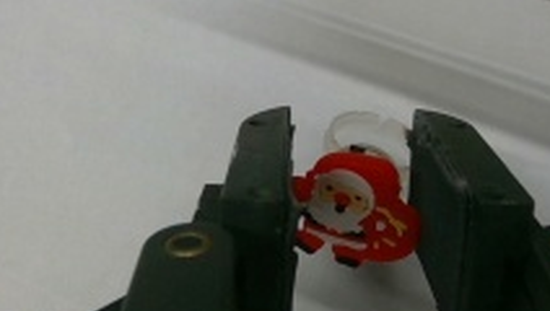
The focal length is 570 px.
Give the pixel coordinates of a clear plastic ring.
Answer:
[354,206]

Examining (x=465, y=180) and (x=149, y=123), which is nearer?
(x=465, y=180)

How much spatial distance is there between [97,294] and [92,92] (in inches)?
2.10

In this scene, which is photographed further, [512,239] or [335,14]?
[335,14]

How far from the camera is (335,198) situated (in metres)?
0.090

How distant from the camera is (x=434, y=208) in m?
0.083

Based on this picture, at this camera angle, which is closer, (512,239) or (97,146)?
(512,239)

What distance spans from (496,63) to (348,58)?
0.036m

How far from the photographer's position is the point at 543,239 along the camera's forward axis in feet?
0.228

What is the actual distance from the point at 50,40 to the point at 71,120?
1.12 inches

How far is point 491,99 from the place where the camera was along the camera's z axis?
0.430 feet

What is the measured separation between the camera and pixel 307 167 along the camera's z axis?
0.383 feet

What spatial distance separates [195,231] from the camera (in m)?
0.073

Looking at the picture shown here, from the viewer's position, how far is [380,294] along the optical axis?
12.0cm

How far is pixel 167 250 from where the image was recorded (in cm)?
7.0

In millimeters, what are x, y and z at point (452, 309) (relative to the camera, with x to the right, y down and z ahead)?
(24, 21, 77)

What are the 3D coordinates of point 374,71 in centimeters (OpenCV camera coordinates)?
(2.5, -2.1, 14.0)

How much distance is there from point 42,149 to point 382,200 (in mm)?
97
